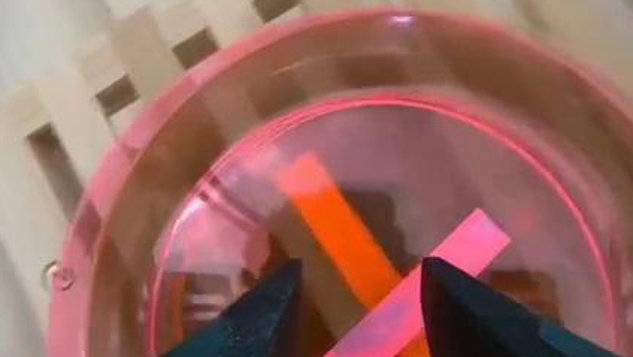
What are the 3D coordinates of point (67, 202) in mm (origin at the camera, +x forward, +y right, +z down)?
(142, -73, 7)

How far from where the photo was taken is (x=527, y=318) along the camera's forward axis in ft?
0.242

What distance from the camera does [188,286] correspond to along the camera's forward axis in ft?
0.435

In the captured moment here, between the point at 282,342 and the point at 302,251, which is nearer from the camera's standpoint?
the point at 282,342

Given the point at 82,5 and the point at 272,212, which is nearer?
the point at 272,212

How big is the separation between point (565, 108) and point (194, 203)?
10.3 centimetres

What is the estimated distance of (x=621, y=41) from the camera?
5.29 inches

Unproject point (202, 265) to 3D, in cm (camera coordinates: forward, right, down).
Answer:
(13.3, -3.1, 2.4)

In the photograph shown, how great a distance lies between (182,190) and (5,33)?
28.3 cm

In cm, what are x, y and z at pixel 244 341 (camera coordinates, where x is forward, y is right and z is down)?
(6.6, -1.0, 2.2)

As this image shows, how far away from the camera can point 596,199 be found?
12.8 centimetres

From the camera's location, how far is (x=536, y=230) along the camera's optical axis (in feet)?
0.415

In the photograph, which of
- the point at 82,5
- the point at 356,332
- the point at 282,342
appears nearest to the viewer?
the point at 282,342

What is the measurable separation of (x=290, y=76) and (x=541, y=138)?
0.069m

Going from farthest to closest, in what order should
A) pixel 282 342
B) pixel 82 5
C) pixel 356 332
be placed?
1. pixel 82 5
2. pixel 356 332
3. pixel 282 342

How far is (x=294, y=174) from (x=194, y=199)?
2.8 centimetres

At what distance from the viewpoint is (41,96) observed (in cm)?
14.5

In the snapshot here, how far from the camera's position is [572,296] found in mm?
124

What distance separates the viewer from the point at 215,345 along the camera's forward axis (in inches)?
2.54

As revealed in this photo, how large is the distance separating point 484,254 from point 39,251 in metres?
0.125

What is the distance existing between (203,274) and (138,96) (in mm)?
56

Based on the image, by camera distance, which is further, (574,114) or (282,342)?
(574,114)

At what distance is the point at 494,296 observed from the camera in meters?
0.083
